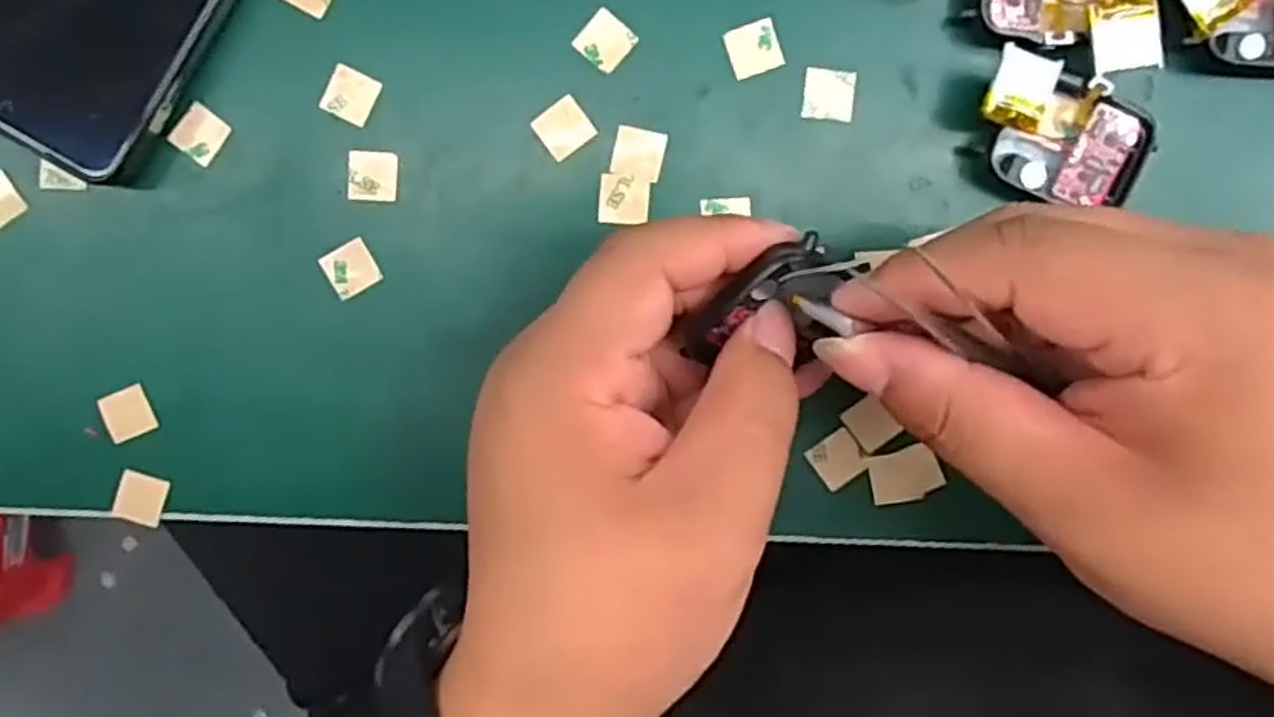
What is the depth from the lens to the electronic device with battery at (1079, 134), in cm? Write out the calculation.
Edge pixels: (982, 105), (1142, 168)
True size parallel to the image plane ≈ 5.1 cm
Apparent size = √((1142 - 982)² + (168 - 105)²) = 172 px
Focal length ≈ 860 px
Distance from the camera = focal length · true size / apparent size = 860 · 5.1 / 172 = 25.5 cm
